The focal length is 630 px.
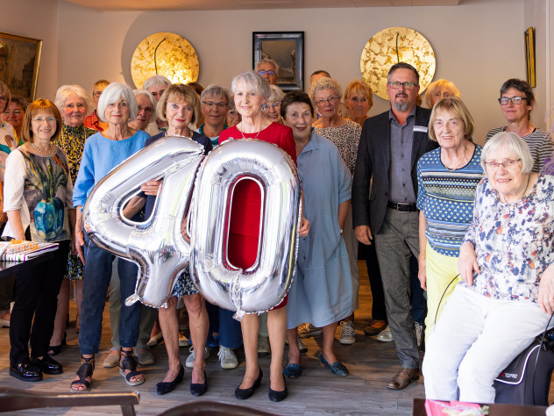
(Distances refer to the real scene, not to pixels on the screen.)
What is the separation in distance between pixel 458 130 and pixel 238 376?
5.76ft

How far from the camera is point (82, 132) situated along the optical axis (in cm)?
395

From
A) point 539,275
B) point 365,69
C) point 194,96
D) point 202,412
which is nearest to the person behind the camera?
point 202,412

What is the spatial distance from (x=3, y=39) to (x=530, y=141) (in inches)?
232

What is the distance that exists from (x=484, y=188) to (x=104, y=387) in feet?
7.04

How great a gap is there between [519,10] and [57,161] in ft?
19.5

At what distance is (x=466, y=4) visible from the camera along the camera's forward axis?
7.42 metres

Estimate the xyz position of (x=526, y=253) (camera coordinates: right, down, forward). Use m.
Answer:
(0.94, 0.17, 2.34)

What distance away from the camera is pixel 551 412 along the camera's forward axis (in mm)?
1375

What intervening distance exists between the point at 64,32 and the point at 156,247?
6.53 metres

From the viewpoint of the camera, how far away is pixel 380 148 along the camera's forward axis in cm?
330

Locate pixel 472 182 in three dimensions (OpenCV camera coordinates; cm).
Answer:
(87, -12, 277)

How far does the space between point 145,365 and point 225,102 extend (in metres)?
1.60

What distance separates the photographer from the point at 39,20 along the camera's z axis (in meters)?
7.79

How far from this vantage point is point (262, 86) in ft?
9.58

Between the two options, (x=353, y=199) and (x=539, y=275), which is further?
(x=353, y=199)

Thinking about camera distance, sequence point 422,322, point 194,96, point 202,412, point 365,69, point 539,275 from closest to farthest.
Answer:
point 202,412 < point 539,275 < point 194,96 < point 422,322 < point 365,69

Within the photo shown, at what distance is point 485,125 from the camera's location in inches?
300

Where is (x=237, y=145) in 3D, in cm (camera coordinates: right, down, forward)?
(-16, -26, 257)

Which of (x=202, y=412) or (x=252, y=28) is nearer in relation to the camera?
(x=202, y=412)

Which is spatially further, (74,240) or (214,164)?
(74,240)

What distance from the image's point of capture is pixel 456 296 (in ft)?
8.29

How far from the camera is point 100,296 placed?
10.7ft
